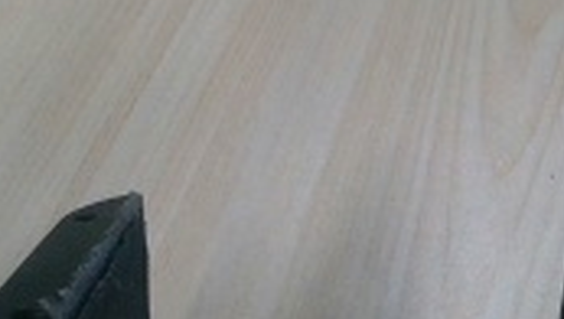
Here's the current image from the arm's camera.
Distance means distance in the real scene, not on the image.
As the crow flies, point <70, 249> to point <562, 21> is 15 centimetres.
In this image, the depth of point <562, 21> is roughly 19 centimetres.
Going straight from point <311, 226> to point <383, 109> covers 3 centimetres.
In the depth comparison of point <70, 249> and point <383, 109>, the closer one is point <70, 249>.
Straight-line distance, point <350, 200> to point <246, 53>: 4 centimetres.
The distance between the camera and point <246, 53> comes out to 16 centimetres.
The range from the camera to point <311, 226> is 14 centimetres.
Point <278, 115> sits 16 centimetres from the camera.
